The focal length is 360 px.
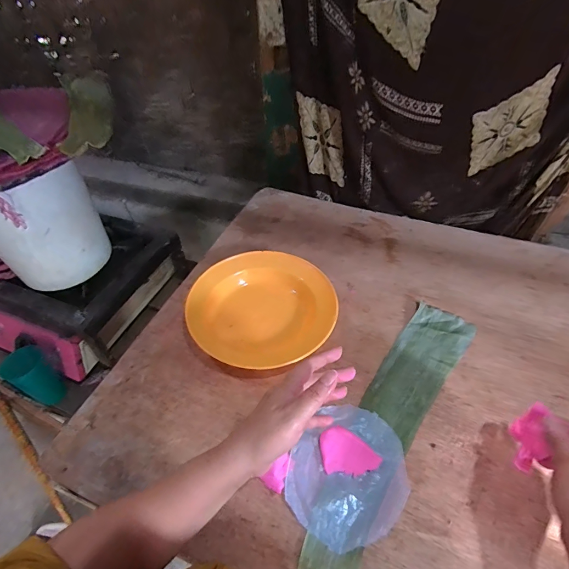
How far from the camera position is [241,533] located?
1.169 feet

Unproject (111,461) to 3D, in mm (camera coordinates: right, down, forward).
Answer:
(-209, 215, 405)

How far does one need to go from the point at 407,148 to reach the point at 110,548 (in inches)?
27.20

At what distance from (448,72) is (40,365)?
33.30 inches

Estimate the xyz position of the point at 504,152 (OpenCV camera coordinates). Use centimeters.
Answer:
(34.6, -20.6, 61.2)

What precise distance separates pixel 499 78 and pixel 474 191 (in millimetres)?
174

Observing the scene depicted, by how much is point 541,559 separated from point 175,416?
41.8cm

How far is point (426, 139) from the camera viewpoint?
0.639m

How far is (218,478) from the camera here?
0.284 meters

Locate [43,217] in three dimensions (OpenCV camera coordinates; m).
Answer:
(-0.403, -0.110, 0.583)

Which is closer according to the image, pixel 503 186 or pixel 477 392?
pixel 477 392

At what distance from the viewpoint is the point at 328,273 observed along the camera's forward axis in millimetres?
623

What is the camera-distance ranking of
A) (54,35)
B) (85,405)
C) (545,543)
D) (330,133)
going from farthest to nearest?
(54,35)
(330,133)
(85,405)
(545,543)

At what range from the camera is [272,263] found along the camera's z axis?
57.7 centimetres

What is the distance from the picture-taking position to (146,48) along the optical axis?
34.46 inches

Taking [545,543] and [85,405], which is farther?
[85,405]

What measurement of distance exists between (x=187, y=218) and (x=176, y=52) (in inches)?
14.61

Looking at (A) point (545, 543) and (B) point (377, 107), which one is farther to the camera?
(B) point (377, 107)

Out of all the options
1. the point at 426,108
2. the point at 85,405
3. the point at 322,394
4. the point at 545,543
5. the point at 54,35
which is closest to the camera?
the point at 322,394

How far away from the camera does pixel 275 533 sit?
1.185 ft

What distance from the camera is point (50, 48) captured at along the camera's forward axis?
91.4 centimetres

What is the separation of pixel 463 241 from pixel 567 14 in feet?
1.064

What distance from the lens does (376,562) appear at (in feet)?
1.130
